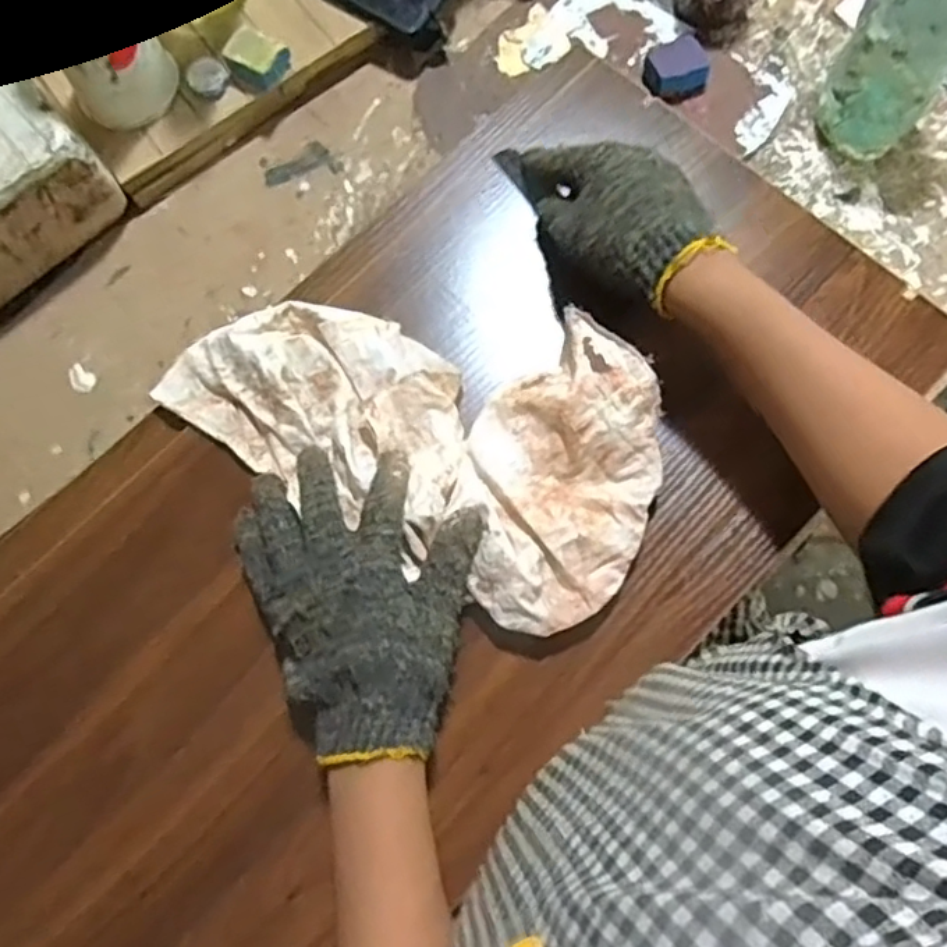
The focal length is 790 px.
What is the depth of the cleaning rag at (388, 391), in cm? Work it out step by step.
Edges: (206, 334), (616, 595)
Physical size ~ 29.7 cm
Apparent size = sqrt((616 - 206)**2 + (595 - 334)**2) = 486 px
Depth = focal length * physical size / apparent size = 790 * 29.7 / 486 = 48.3 cm
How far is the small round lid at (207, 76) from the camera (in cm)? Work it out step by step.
Edges: (184, 77), (231, 77)
Physical size ~ 4.0 cm
Apparent size = 231 - 184 = 47 px
Depth = focal length * physical size / apparent size = 790 * 4.0 / 47 = 67.2 cm
